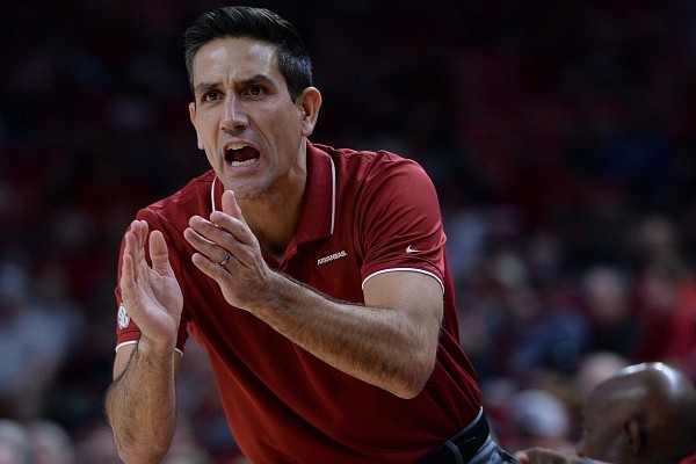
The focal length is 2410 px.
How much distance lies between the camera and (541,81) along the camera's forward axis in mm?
24437

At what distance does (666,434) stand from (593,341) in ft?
28.7

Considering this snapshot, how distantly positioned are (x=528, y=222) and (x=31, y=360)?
4889mm

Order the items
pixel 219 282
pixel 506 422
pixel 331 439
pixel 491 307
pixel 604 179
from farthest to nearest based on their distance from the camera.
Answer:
pixel 604 179 → pixel 491 307 → pixel 506 422 → pixel 331 439 → pixel 219 282

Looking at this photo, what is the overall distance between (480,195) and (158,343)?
14539mm

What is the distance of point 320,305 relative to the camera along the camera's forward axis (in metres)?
6.64

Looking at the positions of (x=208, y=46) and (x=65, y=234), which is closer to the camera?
(x=208, y=46)

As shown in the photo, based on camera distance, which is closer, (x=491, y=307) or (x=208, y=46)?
(x=208, y=46)

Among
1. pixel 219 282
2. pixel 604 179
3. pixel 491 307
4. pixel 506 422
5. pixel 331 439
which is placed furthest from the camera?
pixel 604 179

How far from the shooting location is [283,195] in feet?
26.2

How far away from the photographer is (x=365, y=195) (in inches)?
308

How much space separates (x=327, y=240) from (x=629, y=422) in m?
1.19

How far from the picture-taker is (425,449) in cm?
781

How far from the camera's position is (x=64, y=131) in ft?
76.0

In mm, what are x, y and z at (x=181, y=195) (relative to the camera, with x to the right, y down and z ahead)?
(-570, -125, 8266)

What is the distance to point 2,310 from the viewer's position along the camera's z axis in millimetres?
18609

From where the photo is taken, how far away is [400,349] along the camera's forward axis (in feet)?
22.3

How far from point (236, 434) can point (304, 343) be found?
1699mm

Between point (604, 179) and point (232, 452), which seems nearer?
point (232, 452)

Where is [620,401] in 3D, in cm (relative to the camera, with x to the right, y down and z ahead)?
(92, 57, 814)

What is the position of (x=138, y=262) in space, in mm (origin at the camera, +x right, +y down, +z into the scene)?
(-615, 90, 7094)

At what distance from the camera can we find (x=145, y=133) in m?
23.3

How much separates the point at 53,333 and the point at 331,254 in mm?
11706
